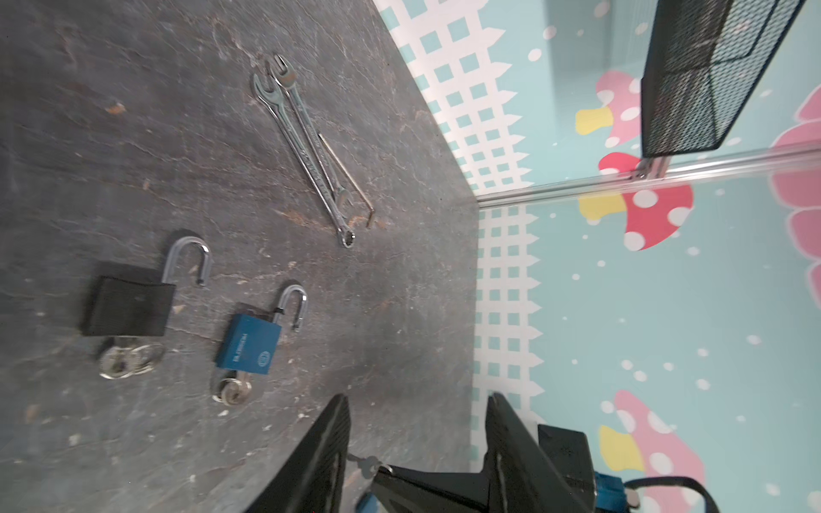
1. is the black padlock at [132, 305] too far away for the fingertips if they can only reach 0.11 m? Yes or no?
yes
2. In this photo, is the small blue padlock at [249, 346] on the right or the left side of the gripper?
left
